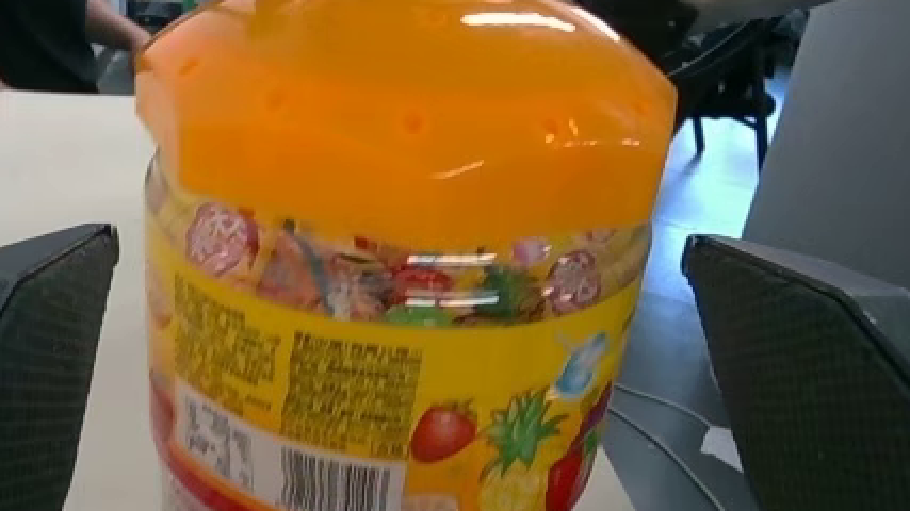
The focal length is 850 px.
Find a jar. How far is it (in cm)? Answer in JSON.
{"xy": [405, 175], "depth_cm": 16.1}
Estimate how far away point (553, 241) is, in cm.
17.4
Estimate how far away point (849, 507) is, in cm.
7.1
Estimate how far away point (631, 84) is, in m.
0.181
